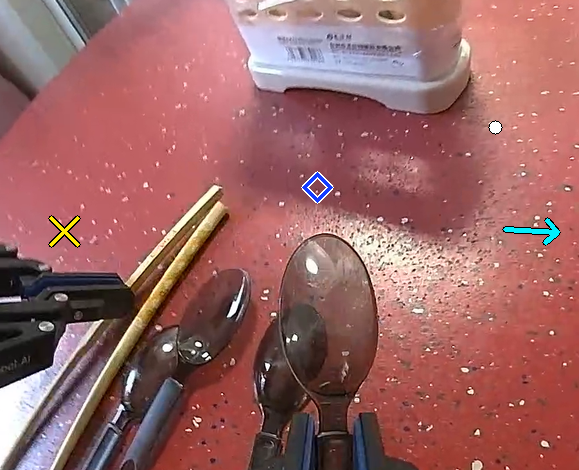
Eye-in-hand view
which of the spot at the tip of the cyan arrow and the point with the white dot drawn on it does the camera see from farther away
point with the white dot drawn on it
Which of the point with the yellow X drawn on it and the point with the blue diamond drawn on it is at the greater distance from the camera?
point with the yellow X drawn on it
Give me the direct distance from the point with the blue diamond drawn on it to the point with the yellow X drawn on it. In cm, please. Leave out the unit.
19.3
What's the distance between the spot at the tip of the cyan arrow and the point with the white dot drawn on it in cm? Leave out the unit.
8.0
